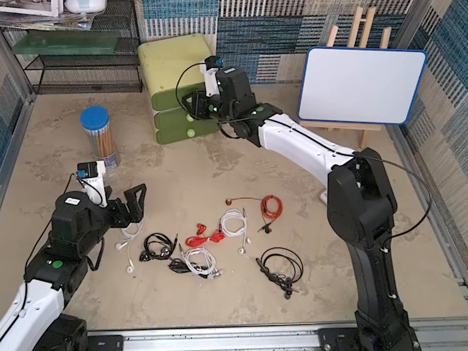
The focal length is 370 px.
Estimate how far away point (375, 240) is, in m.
0.579
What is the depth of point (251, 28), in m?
1.113
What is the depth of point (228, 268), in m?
0.865
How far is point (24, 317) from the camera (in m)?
0.512
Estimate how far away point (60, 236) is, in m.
0.612
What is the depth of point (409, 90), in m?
0.962
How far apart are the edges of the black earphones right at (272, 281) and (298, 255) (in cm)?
9.3
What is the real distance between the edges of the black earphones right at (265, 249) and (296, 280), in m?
0.095
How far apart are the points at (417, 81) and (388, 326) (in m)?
0.609
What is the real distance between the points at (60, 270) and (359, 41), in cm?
84.4
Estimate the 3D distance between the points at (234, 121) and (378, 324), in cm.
43.7
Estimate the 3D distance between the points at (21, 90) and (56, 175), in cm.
36.8
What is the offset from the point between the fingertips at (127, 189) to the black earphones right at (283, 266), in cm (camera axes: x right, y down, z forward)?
36.0, 18.9, 4.1
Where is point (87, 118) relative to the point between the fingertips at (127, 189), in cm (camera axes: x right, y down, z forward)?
-11.2, -16.0, 7.2
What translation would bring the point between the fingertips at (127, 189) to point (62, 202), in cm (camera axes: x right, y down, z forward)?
-7.6, -1.4, -19.9
